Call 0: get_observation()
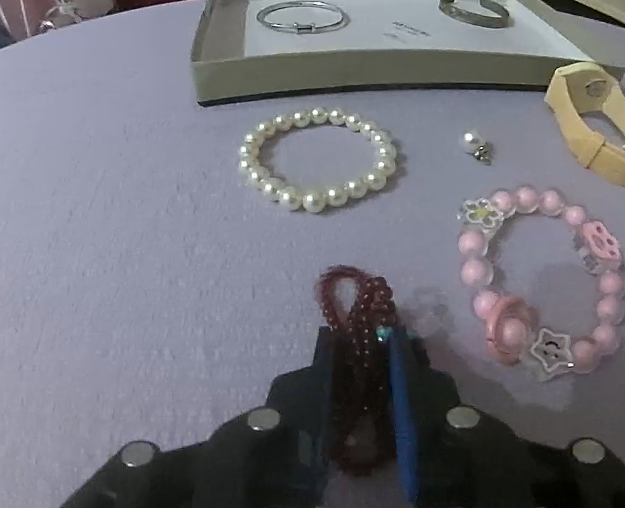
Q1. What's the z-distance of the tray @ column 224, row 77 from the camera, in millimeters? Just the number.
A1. 203

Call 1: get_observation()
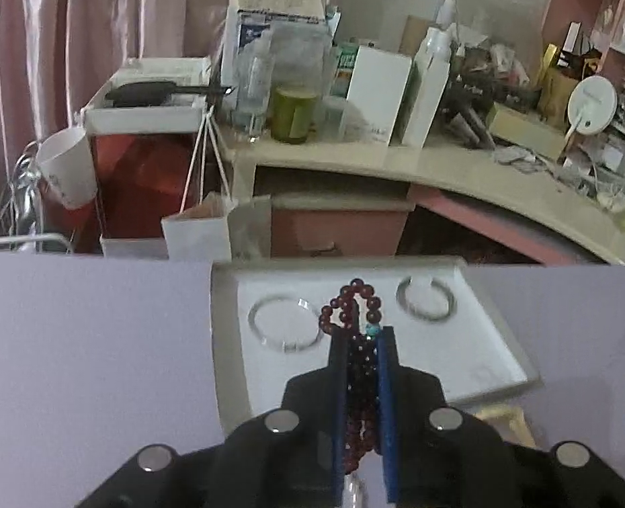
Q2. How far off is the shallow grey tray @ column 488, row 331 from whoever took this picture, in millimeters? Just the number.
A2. 425

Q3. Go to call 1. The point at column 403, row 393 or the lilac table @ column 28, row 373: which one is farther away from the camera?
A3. lilac table @ column 28, row 373

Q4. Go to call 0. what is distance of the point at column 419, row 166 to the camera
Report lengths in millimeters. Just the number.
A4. 183

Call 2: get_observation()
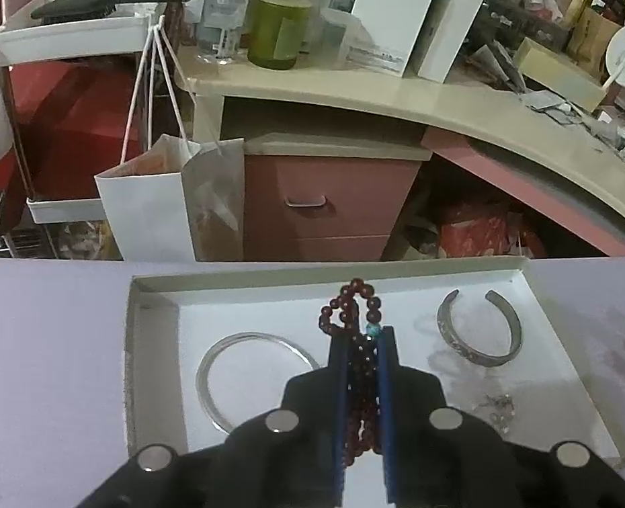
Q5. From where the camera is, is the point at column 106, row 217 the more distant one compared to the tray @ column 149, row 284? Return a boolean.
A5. True

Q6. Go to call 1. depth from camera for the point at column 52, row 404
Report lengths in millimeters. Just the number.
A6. 285

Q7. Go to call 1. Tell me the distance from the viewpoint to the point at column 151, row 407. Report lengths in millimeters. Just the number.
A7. 308

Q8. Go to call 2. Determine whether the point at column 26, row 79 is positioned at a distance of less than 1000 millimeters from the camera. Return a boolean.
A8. True

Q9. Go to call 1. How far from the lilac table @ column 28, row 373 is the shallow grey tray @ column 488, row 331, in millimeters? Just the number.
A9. 473

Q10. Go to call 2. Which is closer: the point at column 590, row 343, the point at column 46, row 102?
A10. point at column 590, row 343

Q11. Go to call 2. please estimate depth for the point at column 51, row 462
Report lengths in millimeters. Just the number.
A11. 167

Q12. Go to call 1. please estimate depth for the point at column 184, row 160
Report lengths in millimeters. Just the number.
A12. 767

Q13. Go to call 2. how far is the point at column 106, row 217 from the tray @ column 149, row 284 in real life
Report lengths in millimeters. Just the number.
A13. 369

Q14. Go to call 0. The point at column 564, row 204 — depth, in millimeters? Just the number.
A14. 161

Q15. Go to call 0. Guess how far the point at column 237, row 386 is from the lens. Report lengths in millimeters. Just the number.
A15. 125

